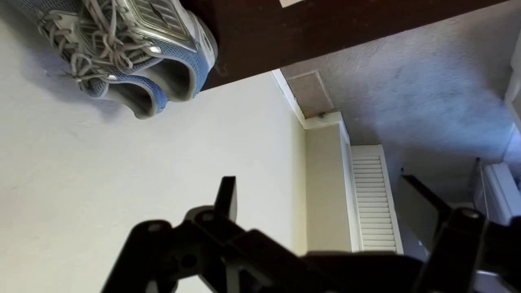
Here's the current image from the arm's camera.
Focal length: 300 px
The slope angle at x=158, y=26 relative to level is 80 degrees.
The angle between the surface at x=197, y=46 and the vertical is 6 degrees.
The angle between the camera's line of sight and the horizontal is 30 degrees.
